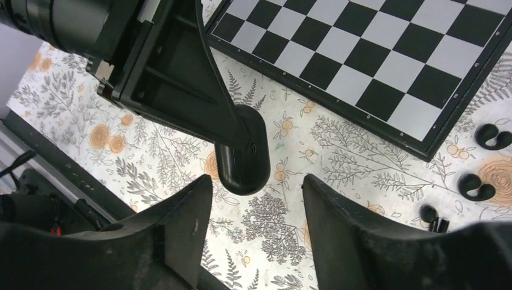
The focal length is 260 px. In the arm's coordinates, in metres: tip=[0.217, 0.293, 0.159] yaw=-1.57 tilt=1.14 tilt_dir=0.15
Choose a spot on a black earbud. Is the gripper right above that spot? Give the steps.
Black earbud: at (488, 132)
Going straight down, the gripper lands at: (303, 195)
Error right in the image ≈ 0.176 m
Error up in the image ≈ 0.052 m
Image right, in the arm's axes = (cos(yaw), sin(yaw)) = (cos(-1.57), sin(-1.57)) = (0.001, -1.000)
Image up, in the arm's axes = (-sin(yaw), cos(yaw)) = (1.000, 0.001)
Move = error right * image right + error up * image up = 0.176 * (0.001, -1.000) + 0.052 * (1.000, 0.001) = (0.052, -0.176) m
New position = tip + move = (0.217, 0.293) + (0.052, -0.176) = (0.269, 0.117) m
Length of the move = sqrt(0.052^2 + (-0.176)^2) = 0.184 m
Lined up (within 0.02 m)? 0.184 >= 0.02, so no
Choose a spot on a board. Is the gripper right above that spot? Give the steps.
Board: at (390, 60)
Going straight down, the gripper lands at: (303, 195)
Error right in the image ≈ 0.101 m
Error up in the image ≈ 0.135 m
Image right, in the arm's axes = (cos(yaw), sin(yaw)) = (cos(-1.57), sin(-1.57)) = (0.001, -1.000)
Image up, in the arm's axes = (-sin(yaw), cos(yaw)) = (1.000, 0.001)
Move = error right * image right + error up * image up = 0.101 * (0.001, -1.000) + 0.135 * (1.000, 0.001) = (0.135, -0.101) m
New position = tip + move = (0.217, 0.293) + (0.135, -0.101) = (0.352, 0.192) m
Length of the move = sqrt(0.135^2 + (-0.101)^2) = 0.169 m
Lined up (within 0.02 m)? 0.169 >= 0.02, so no
